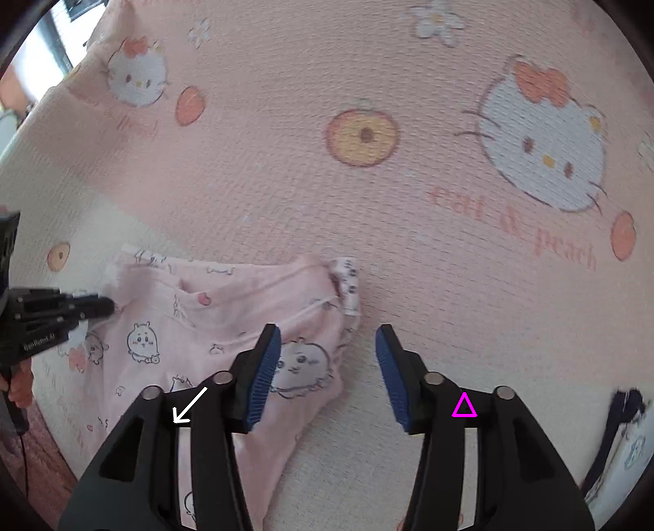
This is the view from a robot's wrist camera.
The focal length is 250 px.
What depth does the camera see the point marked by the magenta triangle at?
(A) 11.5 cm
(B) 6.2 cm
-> (B)
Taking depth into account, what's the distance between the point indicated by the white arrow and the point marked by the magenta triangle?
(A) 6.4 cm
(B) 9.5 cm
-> (B)
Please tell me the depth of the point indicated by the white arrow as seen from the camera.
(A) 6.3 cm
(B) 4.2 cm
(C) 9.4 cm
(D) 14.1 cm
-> (A)
